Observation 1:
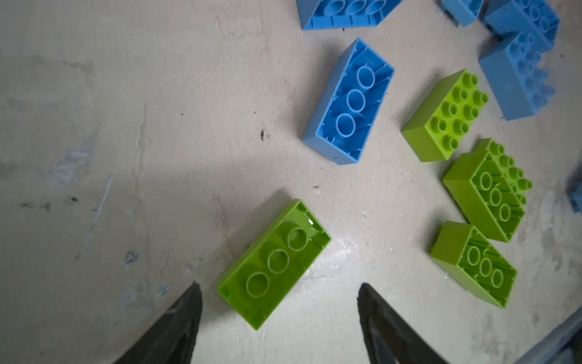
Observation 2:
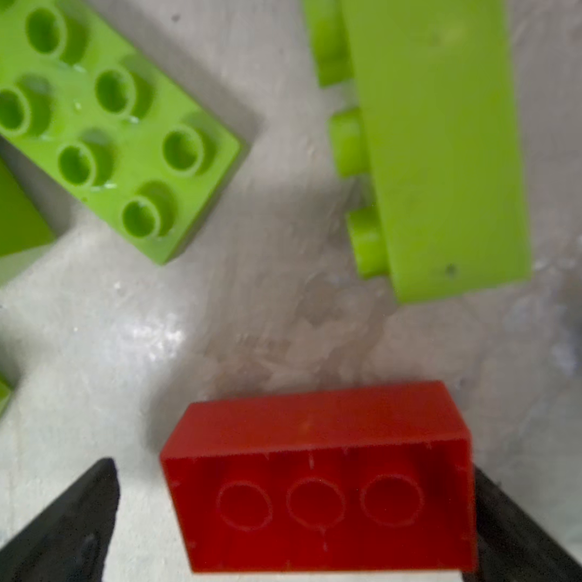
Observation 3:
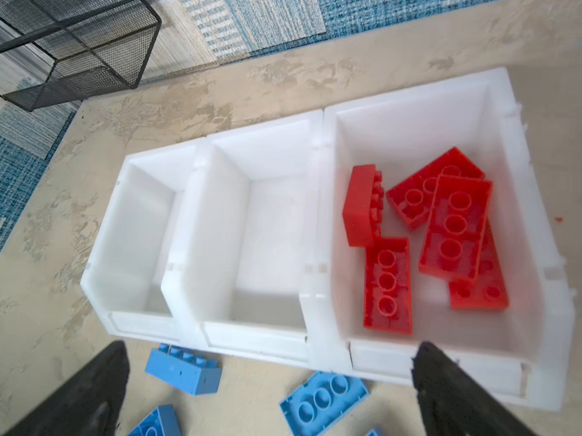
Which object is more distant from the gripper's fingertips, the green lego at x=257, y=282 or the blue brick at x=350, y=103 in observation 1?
The blue brick
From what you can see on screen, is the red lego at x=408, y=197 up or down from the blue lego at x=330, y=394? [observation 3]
Up
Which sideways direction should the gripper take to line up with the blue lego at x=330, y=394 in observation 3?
Right
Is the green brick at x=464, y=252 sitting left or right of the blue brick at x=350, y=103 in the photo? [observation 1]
Right
